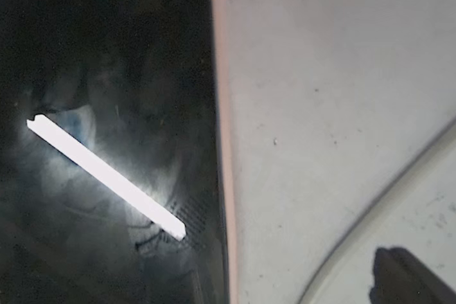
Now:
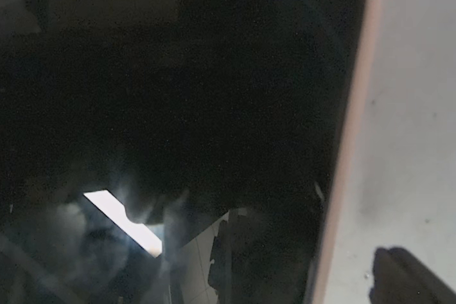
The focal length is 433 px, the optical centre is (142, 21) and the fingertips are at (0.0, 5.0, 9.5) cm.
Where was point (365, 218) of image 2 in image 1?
[262, 91]
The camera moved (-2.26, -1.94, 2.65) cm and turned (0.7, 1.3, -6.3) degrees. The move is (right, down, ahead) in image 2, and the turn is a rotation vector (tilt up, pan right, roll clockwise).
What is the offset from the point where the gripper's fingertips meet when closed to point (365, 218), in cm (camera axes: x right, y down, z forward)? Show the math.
Match in image 1: (262, 91)
Lens distortion: small
With the camera's turn undone = (262, 91) rotated by (-0.7, -1.3, 6.3) degrees = (243, 108)
Shift in x = 243 - 365 = -122 px
Pixels from centre = 243 - 142 = 101 px
Depth = (focal length * move right - pixels from centre * move ahead) / shift = (433 * (-2.26) - 101 * 2.65) / (-122) = (-978.58 - 267.65) / (-122) = -1246.23 / (-122) = 10.2 cm
Right of the camera: about 5.3 cm
Down from the camera: about 4.4 cm
Offset = (right, down, depth) - fingertips = (5.3, 4.4, 10.2) - (0.0, 5.0, 9.5) = (5.3, -0.6, 0.7) cm
Between the fingers? no
